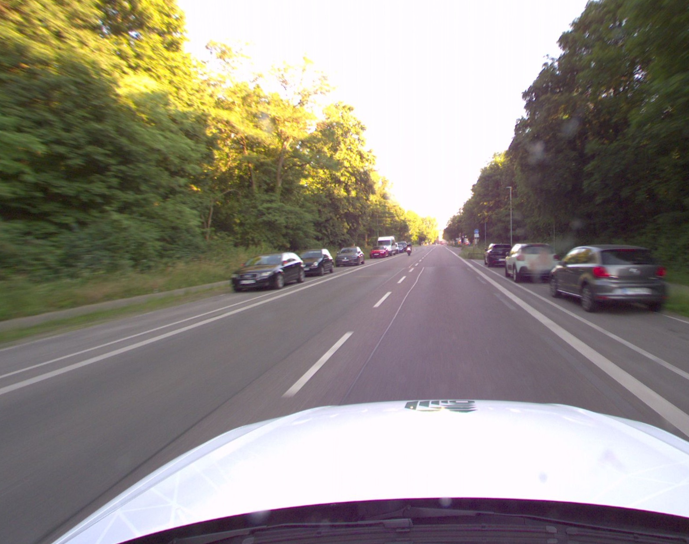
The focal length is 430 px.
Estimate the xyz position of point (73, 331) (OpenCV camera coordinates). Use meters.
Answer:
(-5.56, 1.19, 10.67)

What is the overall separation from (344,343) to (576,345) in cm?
346

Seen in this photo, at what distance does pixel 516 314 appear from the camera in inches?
332

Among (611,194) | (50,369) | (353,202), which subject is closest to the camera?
(50,369)

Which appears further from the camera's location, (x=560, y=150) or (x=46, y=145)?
(x=560, y=150)

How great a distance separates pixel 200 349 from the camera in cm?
736

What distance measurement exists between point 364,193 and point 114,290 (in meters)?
43.0

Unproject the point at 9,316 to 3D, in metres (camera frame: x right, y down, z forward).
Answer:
(-8.79, 1.09, 13.96)

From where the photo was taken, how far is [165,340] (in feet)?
27.3

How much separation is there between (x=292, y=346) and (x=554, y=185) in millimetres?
19368

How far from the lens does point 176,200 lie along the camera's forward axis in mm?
26144

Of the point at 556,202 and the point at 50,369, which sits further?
the point at 556,202

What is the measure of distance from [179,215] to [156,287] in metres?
6.67

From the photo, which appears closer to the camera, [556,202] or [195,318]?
[195,318]

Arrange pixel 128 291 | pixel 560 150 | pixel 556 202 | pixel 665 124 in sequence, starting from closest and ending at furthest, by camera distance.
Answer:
pixel 665 124 → pixel 128 291 → pixel 560 150 → pixel 556 202

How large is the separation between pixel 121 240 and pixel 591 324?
1913 cm

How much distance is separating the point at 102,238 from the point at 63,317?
8095 mm

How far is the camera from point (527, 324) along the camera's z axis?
24.0 ft

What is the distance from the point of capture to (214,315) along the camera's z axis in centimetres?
1120

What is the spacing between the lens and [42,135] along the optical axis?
19.2 m

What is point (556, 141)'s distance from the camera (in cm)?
2007

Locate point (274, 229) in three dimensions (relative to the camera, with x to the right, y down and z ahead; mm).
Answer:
(-5658, -3726, 39072)

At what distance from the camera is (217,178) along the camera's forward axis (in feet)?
143
